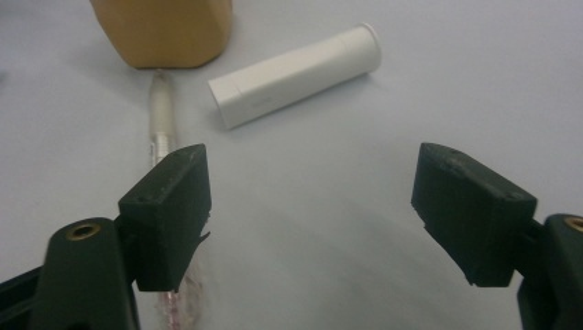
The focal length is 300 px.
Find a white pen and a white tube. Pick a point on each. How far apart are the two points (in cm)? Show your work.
White pen: at (162, 132), depth: about 14.9 cm
White tube: at (279, 80), depth: about 14.3 cm
Gap in the image plane: about 6.4 cm
Depth gap = 14.9 - 14.3 = 0.6 cm
Straight-line distance = sqrt(gap in the image plane^2 + depth gap^2) = sqrt(6.4^2 + 0.6^2) = 6.4 cm
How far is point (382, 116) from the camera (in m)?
0.154
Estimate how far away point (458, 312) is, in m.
0.102
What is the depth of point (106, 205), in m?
0.130
